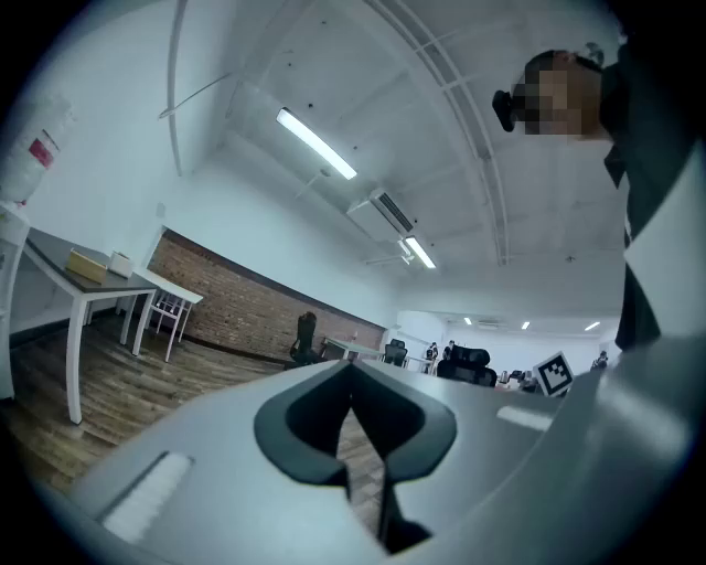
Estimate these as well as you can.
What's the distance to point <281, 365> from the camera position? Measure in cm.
Somewhere near 274.7 cm.
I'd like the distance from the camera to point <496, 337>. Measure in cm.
Roughly 393.7 cm.
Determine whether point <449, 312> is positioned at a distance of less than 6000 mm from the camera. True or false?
True
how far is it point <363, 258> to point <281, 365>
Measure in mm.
Close to 2896 mm.
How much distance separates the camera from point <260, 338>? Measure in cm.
About 260.0 cm.
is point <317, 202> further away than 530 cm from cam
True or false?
False
